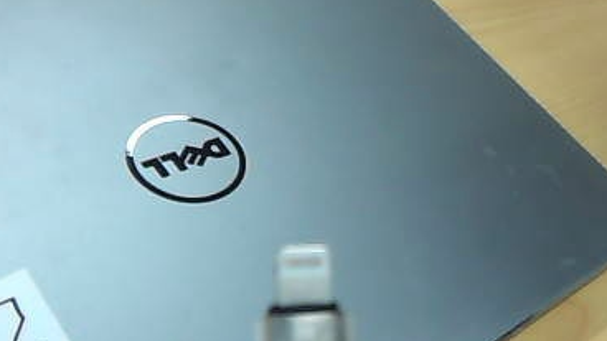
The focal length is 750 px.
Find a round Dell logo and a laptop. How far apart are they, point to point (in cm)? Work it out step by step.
Round Dell logo: at (185, 158), depth ~ 26.1 cm
Laptop: at (98, 135), depth ~ 25.6 cm
Offset across the image ~ 2.9 cm
Depth offset = 26.1 - 25.6 = 0.5 cm
Straight-line distance = sqrt(offset across the image**2 + depth offset**2) = sqrt(2.9**2 + 0.5**2) = 2.9 cm
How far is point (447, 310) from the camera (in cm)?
25.7
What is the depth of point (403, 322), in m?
0.248
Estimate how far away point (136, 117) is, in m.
0.265
